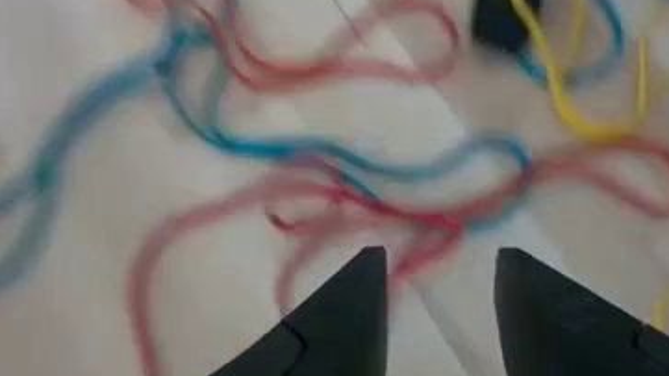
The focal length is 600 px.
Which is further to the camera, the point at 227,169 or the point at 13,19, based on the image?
the point at 13,19

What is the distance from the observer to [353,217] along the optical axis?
0.199 m

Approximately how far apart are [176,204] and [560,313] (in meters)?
0.152

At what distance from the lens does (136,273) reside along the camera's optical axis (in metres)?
0.198

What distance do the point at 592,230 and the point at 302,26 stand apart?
0.126 m

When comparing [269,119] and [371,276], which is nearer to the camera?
[371,276]

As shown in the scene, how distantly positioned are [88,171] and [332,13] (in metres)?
0.103

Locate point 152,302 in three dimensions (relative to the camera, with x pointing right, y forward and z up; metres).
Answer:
(-0.056, 0.194, -0.036)

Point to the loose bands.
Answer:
(349,182)

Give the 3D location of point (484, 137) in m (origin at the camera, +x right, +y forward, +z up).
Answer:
(0.053, 0.206, 0.018)

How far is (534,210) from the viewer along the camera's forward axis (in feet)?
0.646

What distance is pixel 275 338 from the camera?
72 millimetres

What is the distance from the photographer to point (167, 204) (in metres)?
0.205

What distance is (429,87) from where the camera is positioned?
21.4 centimetres

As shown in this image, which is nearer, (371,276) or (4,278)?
(371,276)

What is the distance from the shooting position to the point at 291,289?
0.193 meters

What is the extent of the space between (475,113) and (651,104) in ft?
0.212

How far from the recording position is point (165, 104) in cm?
21.6
